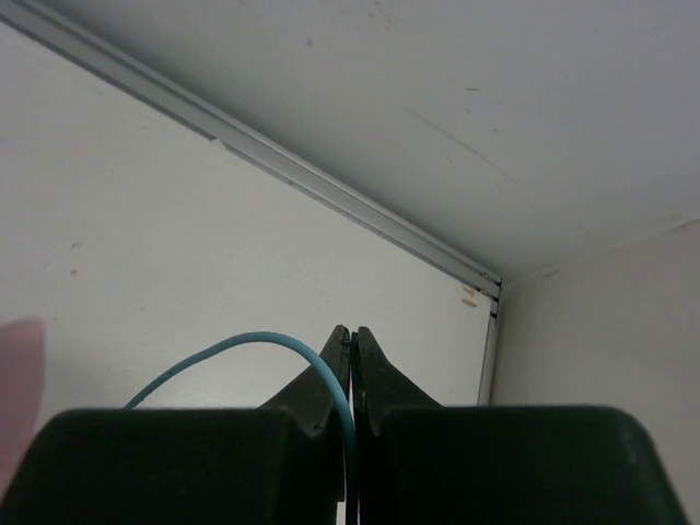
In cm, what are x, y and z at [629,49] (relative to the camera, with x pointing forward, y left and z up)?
(38.0, -24.5, 19.3)

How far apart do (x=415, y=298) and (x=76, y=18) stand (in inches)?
21.15

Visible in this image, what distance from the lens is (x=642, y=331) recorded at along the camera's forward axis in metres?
0.53

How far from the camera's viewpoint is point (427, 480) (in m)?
0.03

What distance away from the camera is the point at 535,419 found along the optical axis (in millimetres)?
34

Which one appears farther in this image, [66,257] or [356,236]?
[356,236]

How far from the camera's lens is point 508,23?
387mm

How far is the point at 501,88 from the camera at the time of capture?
44.5 cm

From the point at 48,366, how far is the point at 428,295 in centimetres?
45.6

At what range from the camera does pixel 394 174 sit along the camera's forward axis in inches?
23.64

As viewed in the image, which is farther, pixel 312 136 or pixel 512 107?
pixel 312 136

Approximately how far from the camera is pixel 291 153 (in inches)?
23.21

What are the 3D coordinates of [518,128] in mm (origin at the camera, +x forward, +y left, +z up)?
(483, -185, 155)

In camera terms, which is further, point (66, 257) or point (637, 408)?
point (637, 408)

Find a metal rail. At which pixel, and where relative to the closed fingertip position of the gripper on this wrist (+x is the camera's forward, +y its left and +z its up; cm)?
(328, 191), offset (45.3, 3.5, 12.6)

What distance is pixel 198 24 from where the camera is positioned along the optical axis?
46.6 cm

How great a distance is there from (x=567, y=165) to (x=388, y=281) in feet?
0.87

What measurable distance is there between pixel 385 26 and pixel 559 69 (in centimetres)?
17.4
